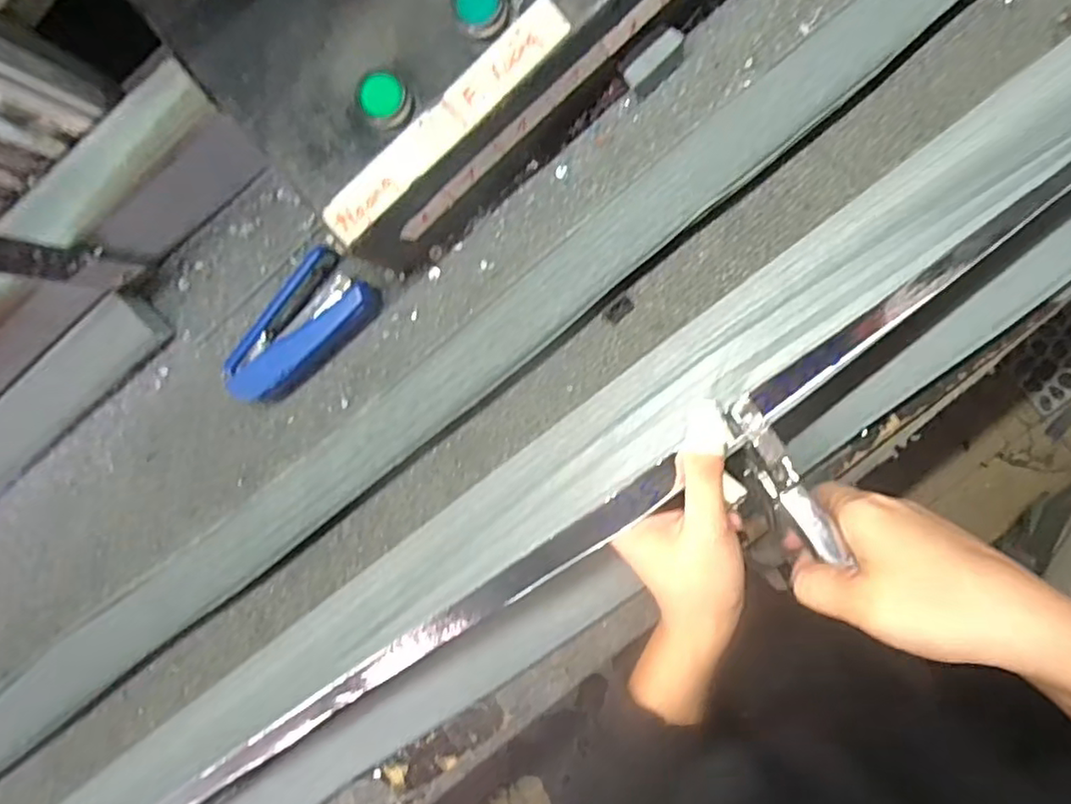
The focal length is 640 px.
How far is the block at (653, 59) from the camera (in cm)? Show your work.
Opposite edges: (628, 88), (685, 35)
Physical span ~ 4.9 cm
Span in the image = sqrt((685 - 628)**2 + (88 - 35)**2) = 78 px
Distance = focal length * physical span / span in the image = 640 * 4.9 / 78 = 40.2 cm
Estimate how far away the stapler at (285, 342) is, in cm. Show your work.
Opposite edges: (349, 276), (239, 400)
Physical span ~ 11.0 cm
Span in the image = sqrt((349 - 239)**2 + (400 - 276)**2) = 166 px
Distance = focal length * physical span / span in the image = 640 * 11.0 / 166 = 42.4 cm
